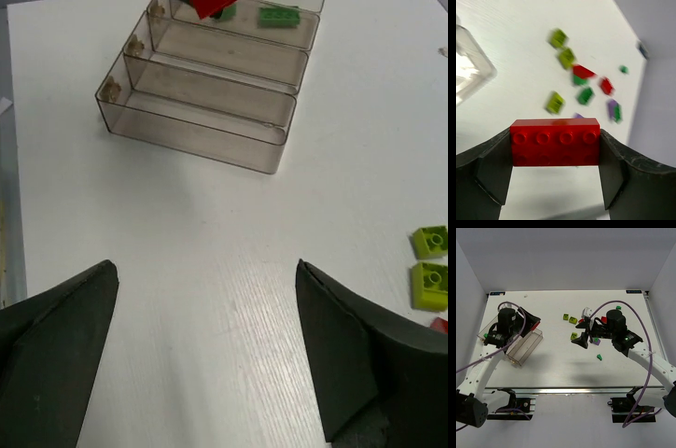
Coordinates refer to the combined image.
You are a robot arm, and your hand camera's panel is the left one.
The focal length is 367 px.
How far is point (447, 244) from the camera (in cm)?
40.9
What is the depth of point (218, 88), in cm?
45.9
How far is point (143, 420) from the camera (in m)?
0.341
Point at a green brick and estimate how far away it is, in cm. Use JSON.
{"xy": [277, 14], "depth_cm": 56.6}
